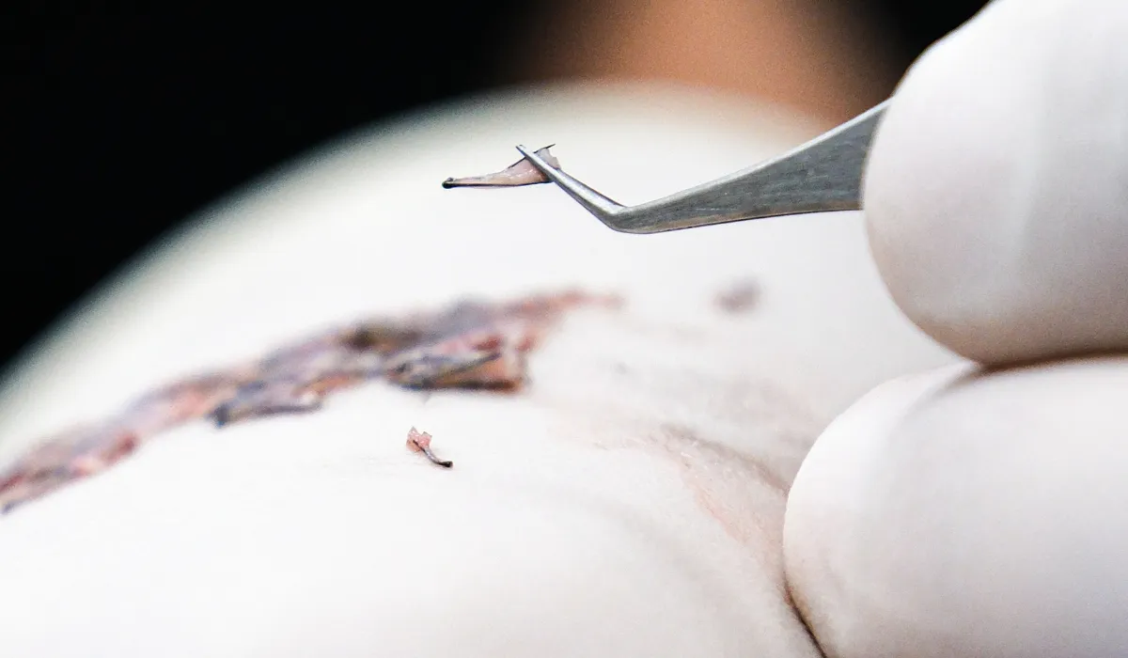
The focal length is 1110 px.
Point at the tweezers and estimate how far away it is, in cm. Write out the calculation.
Pixel: (746, 189)
Edges: (587, 209), (862, 164)
Apparent size = sqrt((862 - 587)^2 + (209 - 164)^2) = 279 px
Actual size ≈ 2.5 cm
Distance from the camera = focal length * actual size / apparent size = 1110 * 2.5 / 279 = 9.9 cm
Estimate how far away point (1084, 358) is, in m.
0.095
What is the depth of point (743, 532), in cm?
11.8
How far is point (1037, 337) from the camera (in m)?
0.094
